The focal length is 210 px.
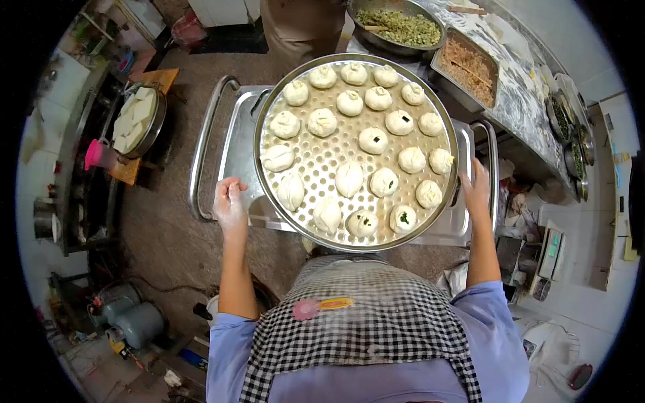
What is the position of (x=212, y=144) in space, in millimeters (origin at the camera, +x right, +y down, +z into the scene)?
(-362, -178, 539)

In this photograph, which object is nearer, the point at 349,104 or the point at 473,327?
the point at 473,327

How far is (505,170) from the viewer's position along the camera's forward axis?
105.8 centimetres

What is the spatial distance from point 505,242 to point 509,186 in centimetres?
50.0

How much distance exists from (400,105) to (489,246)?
0.406 metres

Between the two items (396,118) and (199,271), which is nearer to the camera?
(396,118)

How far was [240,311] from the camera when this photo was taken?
320 millimetres

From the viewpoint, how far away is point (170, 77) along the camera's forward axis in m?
0.893

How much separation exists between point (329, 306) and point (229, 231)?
213mm

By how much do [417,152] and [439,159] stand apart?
0.214ft

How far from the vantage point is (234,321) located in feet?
0.984

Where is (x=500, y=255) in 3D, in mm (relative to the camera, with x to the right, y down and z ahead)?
(1453, 449, 1281)

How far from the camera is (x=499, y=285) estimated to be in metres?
0.281

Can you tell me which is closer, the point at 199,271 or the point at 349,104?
the point at 349,104

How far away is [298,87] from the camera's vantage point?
415 mm

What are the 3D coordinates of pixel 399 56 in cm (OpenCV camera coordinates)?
(22.5, -47.7, 52.0)

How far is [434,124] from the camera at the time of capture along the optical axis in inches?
17.02

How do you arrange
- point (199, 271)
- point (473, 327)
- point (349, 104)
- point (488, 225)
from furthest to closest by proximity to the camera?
point (199, 271) → point (349, 104) → point (488, 225) → point (473, 327)

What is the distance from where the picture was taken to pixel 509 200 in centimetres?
132.2

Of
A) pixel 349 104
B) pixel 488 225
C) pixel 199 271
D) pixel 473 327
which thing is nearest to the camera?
pixel 473 327

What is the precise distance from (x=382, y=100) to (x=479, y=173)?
0.908 feet

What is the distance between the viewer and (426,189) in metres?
0.433

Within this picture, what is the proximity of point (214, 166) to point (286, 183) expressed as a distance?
0.907 feet
